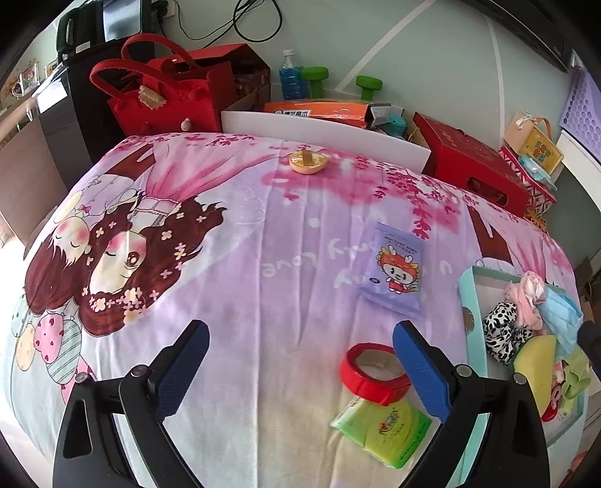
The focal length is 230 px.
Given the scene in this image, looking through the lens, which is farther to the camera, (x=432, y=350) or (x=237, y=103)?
(x=237, y=103)

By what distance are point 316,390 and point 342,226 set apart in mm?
172

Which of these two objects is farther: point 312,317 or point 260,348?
point 312,317

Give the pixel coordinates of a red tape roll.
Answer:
(372, 372)

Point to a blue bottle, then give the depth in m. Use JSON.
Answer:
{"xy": [291, 77], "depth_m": 0.487}

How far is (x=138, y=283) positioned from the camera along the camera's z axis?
185 mm

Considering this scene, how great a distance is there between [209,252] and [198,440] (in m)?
0.17

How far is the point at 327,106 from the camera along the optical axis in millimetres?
361

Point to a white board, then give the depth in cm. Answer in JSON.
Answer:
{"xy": [323, 131], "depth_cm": 36.8}

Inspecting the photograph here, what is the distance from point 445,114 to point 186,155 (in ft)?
2.35

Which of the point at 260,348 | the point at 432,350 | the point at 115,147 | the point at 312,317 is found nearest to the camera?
the point at 432,350

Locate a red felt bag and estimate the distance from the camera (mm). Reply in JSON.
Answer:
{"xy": [165, 98], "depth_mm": 321}

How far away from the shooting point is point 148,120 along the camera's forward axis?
1.223 ft

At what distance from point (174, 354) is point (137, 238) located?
0.20 meters

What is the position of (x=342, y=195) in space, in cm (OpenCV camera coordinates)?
(5.5, -8.1, 28.7)

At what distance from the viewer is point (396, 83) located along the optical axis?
0.48 m

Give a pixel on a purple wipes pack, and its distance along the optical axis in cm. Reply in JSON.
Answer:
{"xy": [393, 272], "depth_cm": 20.2}

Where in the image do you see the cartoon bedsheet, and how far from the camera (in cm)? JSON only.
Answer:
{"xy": [233, 233], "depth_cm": 23.2}

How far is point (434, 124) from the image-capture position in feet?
1.53

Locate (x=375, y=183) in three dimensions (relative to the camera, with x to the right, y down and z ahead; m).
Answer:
(0.112, -0.111, 0.314)

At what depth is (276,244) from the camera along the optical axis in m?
0.23

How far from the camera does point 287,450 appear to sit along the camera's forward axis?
0.400 feet

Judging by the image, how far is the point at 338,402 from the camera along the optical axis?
14.7 cm
